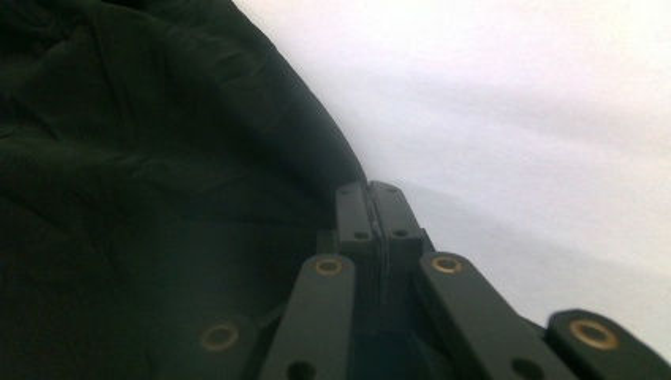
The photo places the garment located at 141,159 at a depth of 7 inches.
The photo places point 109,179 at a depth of 6 inches.
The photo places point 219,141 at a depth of 6 inches.
